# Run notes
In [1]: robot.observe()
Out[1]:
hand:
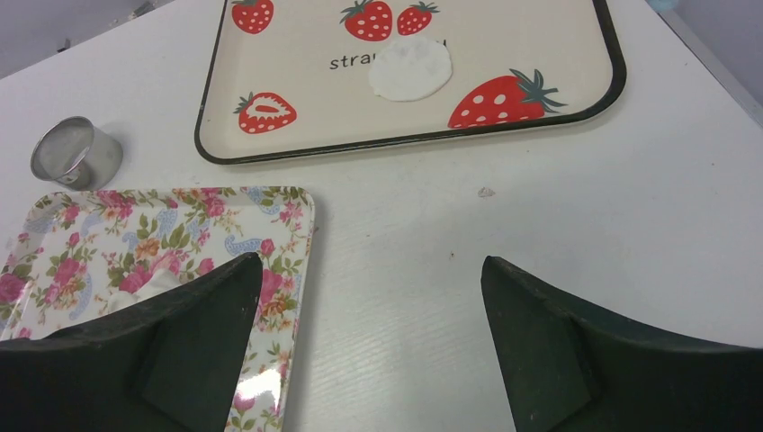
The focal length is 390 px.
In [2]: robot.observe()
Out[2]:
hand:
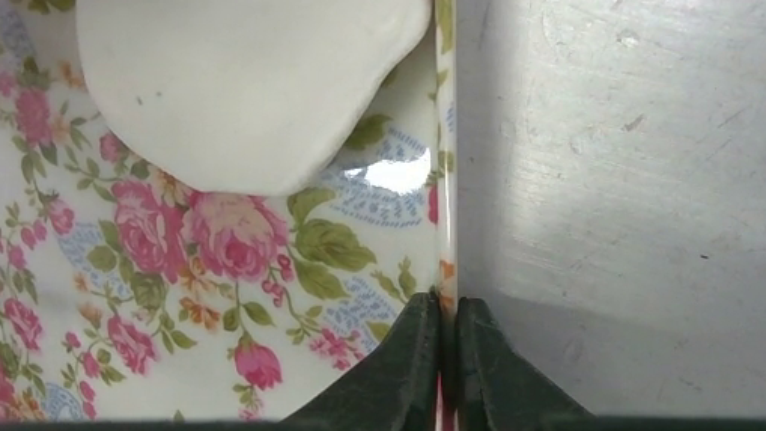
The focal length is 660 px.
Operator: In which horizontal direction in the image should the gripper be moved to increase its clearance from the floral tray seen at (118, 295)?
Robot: right
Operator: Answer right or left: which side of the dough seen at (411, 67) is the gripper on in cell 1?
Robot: left
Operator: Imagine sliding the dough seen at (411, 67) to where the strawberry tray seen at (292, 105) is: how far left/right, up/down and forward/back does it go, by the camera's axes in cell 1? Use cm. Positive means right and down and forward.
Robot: (-10.8, 2.9, 1.8)
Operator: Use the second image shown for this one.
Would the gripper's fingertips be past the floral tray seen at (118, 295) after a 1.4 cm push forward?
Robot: No
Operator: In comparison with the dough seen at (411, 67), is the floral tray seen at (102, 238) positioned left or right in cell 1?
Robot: left
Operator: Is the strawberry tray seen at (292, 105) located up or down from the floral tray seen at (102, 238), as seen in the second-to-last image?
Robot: up
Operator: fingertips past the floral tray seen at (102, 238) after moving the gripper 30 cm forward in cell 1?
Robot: Yes
